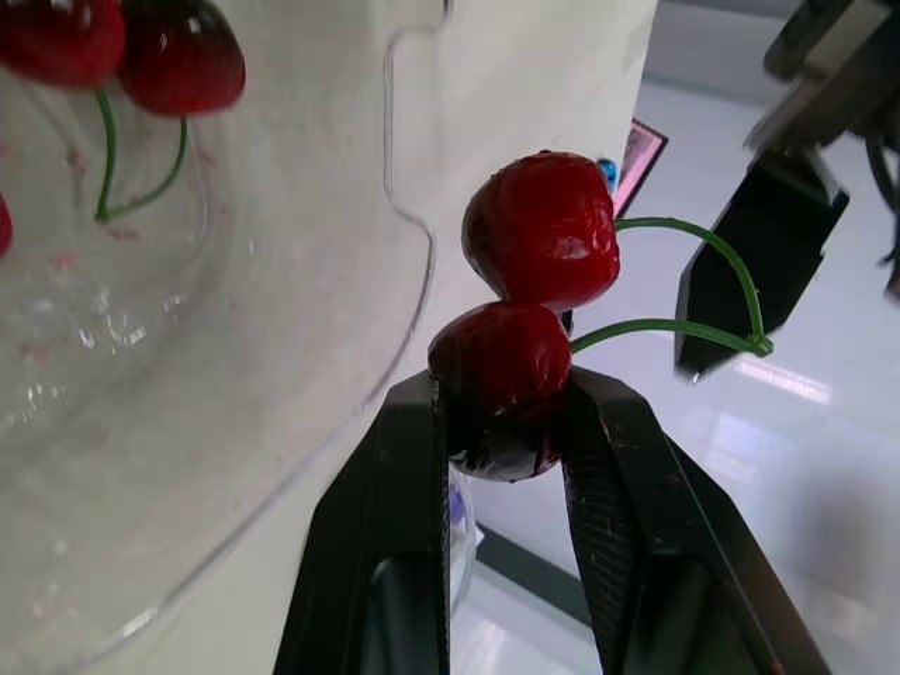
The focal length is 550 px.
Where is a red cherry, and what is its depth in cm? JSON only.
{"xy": [539, 224], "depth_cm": 9.0}
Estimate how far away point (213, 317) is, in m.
0.199
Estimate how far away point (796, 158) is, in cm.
15.1
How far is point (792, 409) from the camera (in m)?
0.875
